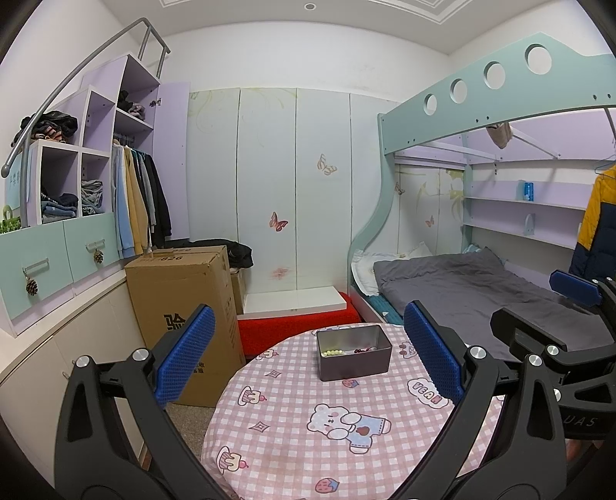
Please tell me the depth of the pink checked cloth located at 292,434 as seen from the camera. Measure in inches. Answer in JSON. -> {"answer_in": 11}
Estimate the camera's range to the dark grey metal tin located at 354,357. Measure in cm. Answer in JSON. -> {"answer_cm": 40}
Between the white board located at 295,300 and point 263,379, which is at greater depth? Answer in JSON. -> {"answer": "white board located at 295,300"}
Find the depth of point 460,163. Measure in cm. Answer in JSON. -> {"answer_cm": 172}
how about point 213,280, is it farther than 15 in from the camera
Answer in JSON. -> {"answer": true}
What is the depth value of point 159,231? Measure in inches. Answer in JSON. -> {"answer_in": 48}
